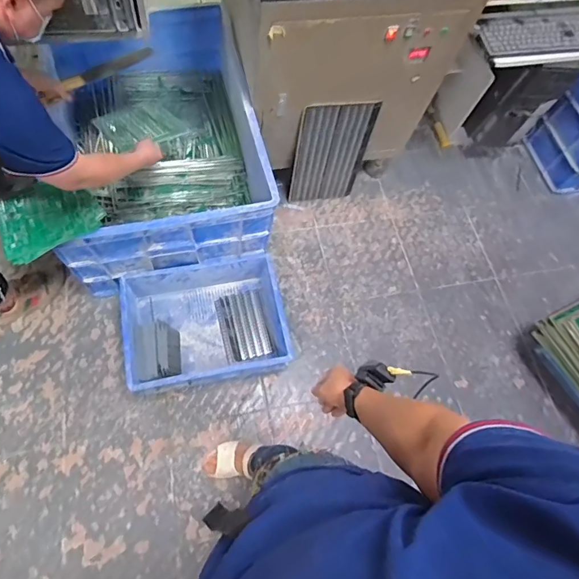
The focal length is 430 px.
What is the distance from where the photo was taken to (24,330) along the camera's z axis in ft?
4.527

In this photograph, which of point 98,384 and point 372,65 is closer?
point 372,65

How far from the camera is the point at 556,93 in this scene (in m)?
1.563

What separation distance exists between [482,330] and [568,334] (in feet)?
0.921

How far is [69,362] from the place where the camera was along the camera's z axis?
53.58 inches

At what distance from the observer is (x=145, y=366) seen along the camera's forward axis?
1271mm

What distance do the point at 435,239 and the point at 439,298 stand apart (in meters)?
0.235

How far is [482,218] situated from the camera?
5.845ft

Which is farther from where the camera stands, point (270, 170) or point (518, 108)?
point (518, 108)

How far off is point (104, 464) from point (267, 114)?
3.825ft

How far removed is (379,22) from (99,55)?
3.839 feet

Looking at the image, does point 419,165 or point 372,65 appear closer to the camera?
point 372,65

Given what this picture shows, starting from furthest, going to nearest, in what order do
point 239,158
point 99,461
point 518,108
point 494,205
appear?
1. point 494,205
2. point 518,108
3. point 239,158
4. point 99,461

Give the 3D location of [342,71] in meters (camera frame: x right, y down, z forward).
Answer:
(0.150, -0.637, 1.199)

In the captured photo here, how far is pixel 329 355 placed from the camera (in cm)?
148.0

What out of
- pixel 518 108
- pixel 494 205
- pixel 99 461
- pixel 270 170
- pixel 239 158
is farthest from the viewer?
pixel 494 205

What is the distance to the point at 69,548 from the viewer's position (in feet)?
3.915

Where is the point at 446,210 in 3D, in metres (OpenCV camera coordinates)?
(0.629, -0.329, 1.775)

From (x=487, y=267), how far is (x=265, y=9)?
1.243 m

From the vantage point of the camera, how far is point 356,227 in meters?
1.677

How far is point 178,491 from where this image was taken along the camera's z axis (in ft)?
4.222

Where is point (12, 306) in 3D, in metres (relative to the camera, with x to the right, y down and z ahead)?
(-0.912, 0.054, 1.331)

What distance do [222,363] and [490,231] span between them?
116.8 cm
